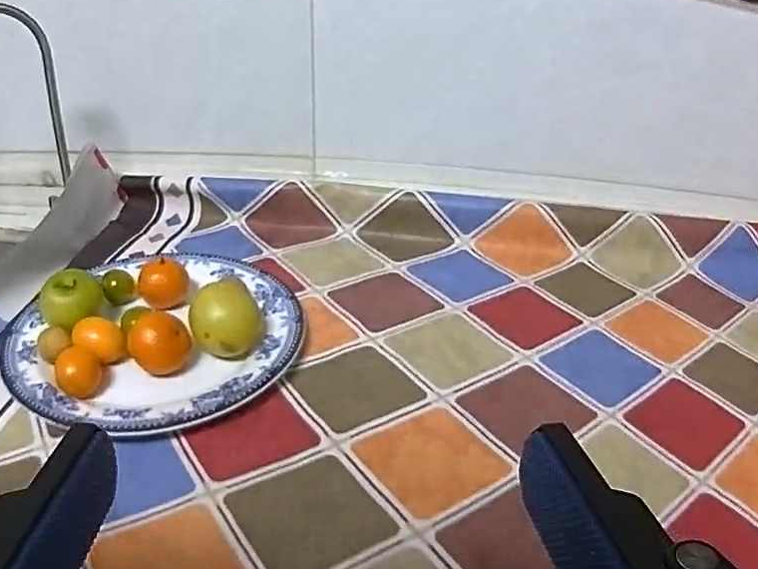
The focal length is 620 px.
The real-world width of the orange at column 162, row 343 is close to 4.1 cm.
The distance between the lens and the blue-patterned plate is 36.8 cm.
distance from the green apple at column 73, row 293 to the blue-patterned plate at column 135, row 401 is roughly 9.7 cm
